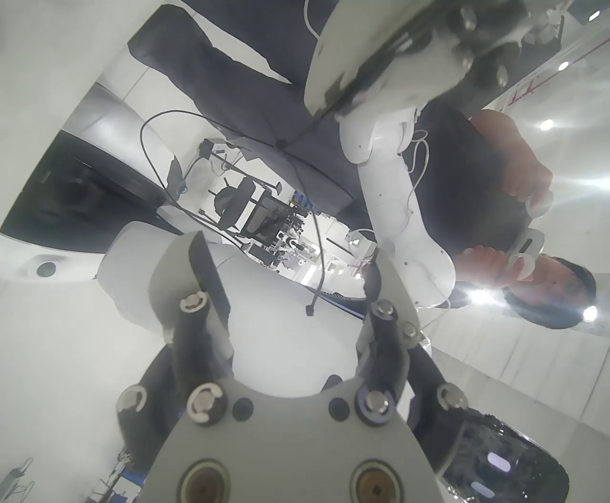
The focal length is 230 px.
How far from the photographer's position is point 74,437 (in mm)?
1900

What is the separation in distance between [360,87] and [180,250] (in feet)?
0.30

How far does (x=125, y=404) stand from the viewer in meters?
0.07

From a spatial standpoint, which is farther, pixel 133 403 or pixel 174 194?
pixel 174 194

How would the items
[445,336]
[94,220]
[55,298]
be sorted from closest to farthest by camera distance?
[94,220] < [55,298] < [445,336]

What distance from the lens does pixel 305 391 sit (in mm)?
335

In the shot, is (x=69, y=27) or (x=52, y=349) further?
(x=52, y=349)

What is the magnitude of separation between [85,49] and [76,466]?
3.97m

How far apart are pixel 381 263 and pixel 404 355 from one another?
0.05 meters

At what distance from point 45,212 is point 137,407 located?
85.2cm

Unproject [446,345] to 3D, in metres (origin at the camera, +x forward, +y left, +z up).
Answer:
(4.734, -3.197, -2.013)

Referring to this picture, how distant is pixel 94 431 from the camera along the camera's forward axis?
2.23 m

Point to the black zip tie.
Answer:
(311, 309)

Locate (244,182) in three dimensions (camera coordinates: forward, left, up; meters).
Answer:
(1.810, 0.415, 0.550)

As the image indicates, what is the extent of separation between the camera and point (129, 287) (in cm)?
39.3

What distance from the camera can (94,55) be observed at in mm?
178

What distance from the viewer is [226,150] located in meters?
1.79

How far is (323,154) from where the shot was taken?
0.54 m
